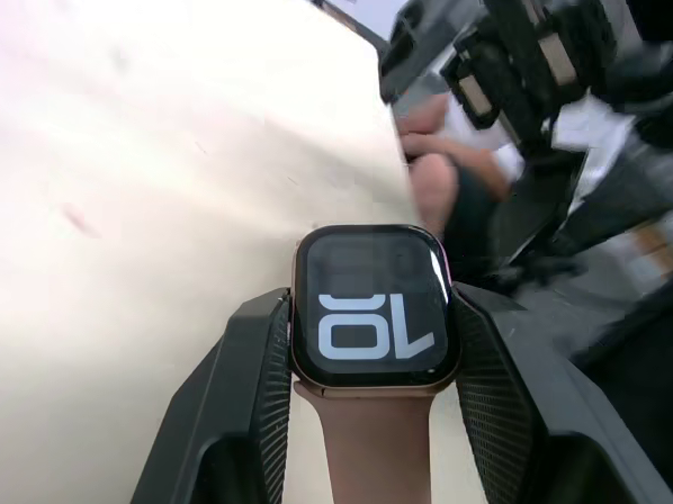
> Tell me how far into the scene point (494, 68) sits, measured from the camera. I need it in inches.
7.1 inches.
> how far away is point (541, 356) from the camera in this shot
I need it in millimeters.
66 millimeters from the camera.
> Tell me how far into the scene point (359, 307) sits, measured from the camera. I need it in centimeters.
That's 9.4 centimeters.
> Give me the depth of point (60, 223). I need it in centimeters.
Somewhere near 15.8 centimeters.
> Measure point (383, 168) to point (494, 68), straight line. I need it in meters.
0.157 meters
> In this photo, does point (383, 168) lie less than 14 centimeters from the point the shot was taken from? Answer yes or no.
No
